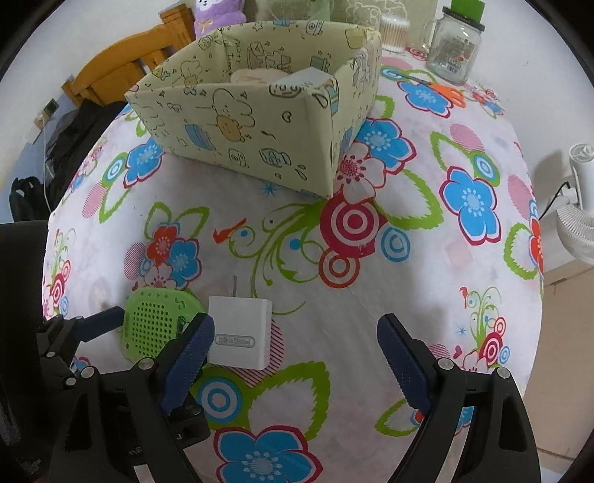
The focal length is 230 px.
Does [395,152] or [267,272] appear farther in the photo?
[395,152]

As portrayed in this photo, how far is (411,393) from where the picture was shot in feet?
0.227

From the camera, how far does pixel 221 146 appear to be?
0.157 metres

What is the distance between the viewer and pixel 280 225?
0.180 meters

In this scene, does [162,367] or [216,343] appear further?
[216,343]

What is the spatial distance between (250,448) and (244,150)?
0.745 ft

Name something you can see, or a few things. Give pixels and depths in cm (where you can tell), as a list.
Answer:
- white fan (579, 208)
- cream cartoon-print box (260, 123): 11.7 cm
- green lid (468, 9)
- wooden chair (130, 63)

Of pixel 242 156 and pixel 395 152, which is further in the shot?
pixel 395 152

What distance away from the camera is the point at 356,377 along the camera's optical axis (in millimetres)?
141

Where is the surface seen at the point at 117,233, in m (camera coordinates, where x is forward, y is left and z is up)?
(0.199, 0.200, 0.023)

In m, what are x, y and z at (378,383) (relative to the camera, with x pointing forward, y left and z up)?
(0.137, -0.060, -0.093)

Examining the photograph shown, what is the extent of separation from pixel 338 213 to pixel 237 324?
112 millimetres

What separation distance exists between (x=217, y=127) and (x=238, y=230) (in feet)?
0.273

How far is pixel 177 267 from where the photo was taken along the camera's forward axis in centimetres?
17.8

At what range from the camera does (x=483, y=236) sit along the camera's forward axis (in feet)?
0.524

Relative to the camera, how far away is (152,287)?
17.6 centimetres

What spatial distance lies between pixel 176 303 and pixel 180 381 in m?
0.102

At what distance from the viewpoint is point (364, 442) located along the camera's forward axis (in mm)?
123
